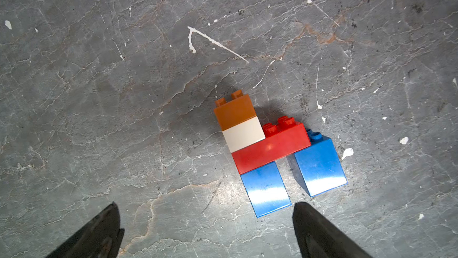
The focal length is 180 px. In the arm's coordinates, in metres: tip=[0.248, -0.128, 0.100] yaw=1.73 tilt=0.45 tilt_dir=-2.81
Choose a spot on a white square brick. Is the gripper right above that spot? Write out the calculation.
White square brick: pixel (244, 134)
Spot straight below the gripper: (216, 166)
Error right in the image ≈ 0.025 m
Error up in the image ≈ 0.035 m
Image right, in the arm's axes = (cos(yaw), sin(yaw)) = (cos(1.73), sin(1.73)) = (-0.159, 0.987)
Image up, in the arm's axes = (-sin(yaw), cos(yaw)) = (-0.987, -0.159)
Move = error right × image right + error up × image up = 0.025 × (-0.159, 0.987) + 0.035 × (-0.987, -0.159) = (-0.039, 0.019) m
New position = tip + move = (0.248, -0.128) + (-0.039, 0.019) = (0.209, -0.109) m
Distance to move = √((-0.039)² + 0.019²) = 0.043 m
Lined up (within 0.02 m)? 0.043 ≥ 0.02, so no
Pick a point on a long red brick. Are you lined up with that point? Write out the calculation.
Long red brick: pixel (271, 151)
Spot straight below the gripper: (216, 166)
Error right in the image ≈ 0.047 m
Error up in the image ≈ 0.023 m
Image right, in the arm's axes = (cos(yaw), sin(yaw)) = (cos(1.73), sin(1.73)) = (-0.159, 0.987)
Image up, in the arm's axes = (-sin(yaw), cos(yaw)) = (-0.987, -0.159)
Move = error right × image right + error up × image up = 0.047 × (-0.159, 0.987) + 0.023 × (-0.987, -0.159) = (-0.030, 0.043) m
New position = tip + move = (0.248, -0.128) + (-0.030, 0.043) = (0.218, -0.085) m
Distance to move = √((-0.030)² + 0.043²) = 0.052 m
Lined up (within 0.02 m)? 0.052 ≥ 0.02, so no
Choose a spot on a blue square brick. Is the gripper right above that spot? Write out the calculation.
Blue square brick: pixel (265, 192)
Spot straight below the gripper: (216, 166)
Error right in the image ≈ 0.042 m
Error up in the image ≈ -0.010 m
Image right, in the arm's axes = (cos(yaw), sin(yaw)) = (cos(1.73), sin(1.73)) = (-0.159, 0.987)
Image up, in the arm's axes = (-sin(yaw), cos(yaw)) = (-0.987, -0.159)
Move = error right × image right + error up × image up = 0.042 × (-0.159, 0.987) + (-0.010) × (-0.987, -0.159) = (0.003, 0.043) m
New position = tip + move = (0.248, -0.128) + (0.003, 0.043) = (0.251, -0.085) m
Distance to move = √(0.003² + 0.043²) = 0.043 m
Lined up (within 0.02 m)? 0.043 ≥ 0.02, so no
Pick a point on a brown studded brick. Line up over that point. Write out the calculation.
Brown studded brick: pixel (234, 111)
Spot straight below the gripper: (216, 166)
Error right in the image ≈ 0.016 m
Error up in the image ≈ 0.053 m
Image right, in the arm's axes = (cos(yaw), sin(yaw)) = (cos(1.73), sin(1.73)) = (-0.159, 0.987)
Image up, in the arm's axes = (-sin(yaw), cos(yaw)) = (-0.987, -0.159)
Move = error right × image right + error up × image up = 0.016 × (-0.159, 0.987) + 0.053 × (-0.987, -0.159) = (-0.055, 0.007) m
New position = tip + move = (0.248, -0.128) + (-0.055, 0.007) = (0.193, -0.121) m
Distance to move = √((-0.055)² + 0.007²) = 0.055 m
Lined up to begin with (within 0.02 m)? 0.055 ≥ 0.02, so no
